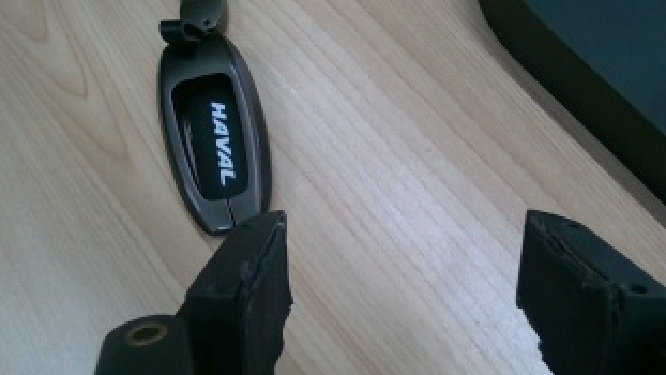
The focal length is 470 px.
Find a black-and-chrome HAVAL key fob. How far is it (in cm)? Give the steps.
Pixel: (213, 118)
Opposite edges: (161, 112), (254, 86)
Span in pixels = √((254 - 161)² + (112 - 86)²) = 97 px
Actual span ≈ 3.9 cm
Depth = focal length · actual span / span in pixels = 470 · 3.9 / 97 = 18.9 cm
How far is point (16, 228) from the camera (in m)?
0.193
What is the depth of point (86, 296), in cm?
18.5
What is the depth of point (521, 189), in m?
0.195
